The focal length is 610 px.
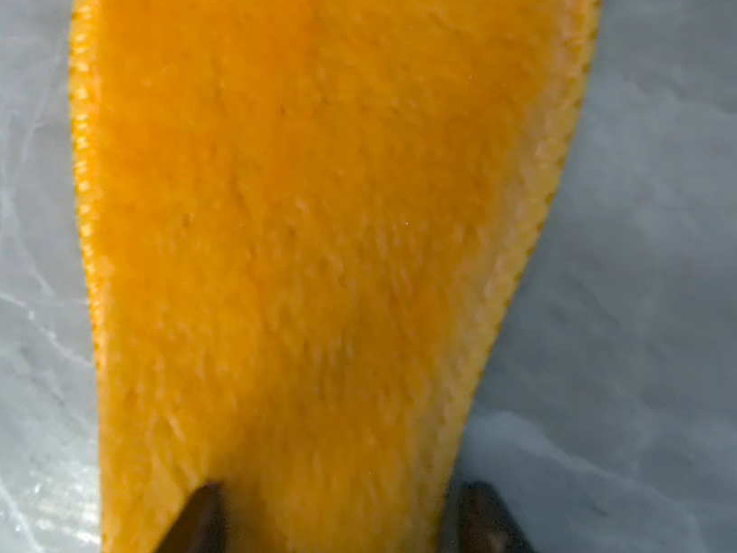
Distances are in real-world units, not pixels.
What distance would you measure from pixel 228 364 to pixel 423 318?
3.2 centimetres

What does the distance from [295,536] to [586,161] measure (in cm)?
7.1

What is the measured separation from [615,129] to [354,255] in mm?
44

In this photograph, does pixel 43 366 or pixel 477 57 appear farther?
pixel 43 366

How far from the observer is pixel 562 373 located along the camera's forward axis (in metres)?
0.102

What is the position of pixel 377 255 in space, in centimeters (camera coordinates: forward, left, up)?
(9.3, -0.1, 0.4)

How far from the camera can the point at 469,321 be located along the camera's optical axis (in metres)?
0.095

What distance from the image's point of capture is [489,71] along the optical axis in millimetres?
88

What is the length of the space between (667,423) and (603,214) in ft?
0.106

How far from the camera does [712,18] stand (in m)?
0.088

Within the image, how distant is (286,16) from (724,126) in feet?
0.222

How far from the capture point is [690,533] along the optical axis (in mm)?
105

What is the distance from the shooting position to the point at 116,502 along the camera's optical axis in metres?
0.109

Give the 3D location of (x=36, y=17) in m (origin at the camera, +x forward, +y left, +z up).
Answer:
(0.097, 0.057, 0.041)

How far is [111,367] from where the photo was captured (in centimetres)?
10.4

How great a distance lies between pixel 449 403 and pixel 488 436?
0.012 m

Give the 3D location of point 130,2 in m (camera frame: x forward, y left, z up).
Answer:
(0.092, 0.039, 0.041)

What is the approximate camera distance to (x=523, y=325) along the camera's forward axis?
10.1 cm

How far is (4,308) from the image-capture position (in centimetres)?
10.9
